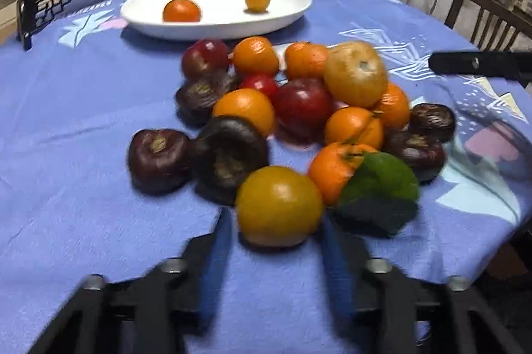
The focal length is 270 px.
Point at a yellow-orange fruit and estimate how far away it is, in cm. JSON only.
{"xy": [279, 206], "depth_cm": 10.1}
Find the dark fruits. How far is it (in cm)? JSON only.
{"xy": [231, 159], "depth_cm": 12.9}
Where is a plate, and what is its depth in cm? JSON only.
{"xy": [217, 24], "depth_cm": 23.4}
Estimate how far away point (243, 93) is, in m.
0.154
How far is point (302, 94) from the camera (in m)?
0.161
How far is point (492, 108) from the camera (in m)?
0.237
